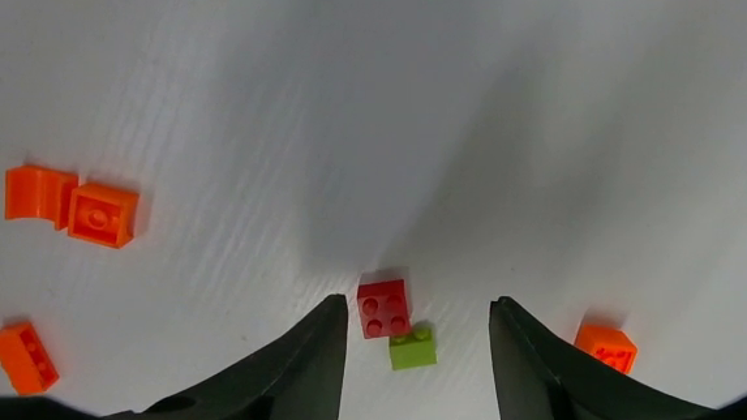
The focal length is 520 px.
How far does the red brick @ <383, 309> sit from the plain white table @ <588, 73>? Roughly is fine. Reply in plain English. ~99 mm
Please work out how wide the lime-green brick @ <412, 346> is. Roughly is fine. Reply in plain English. Just about 16 mm.
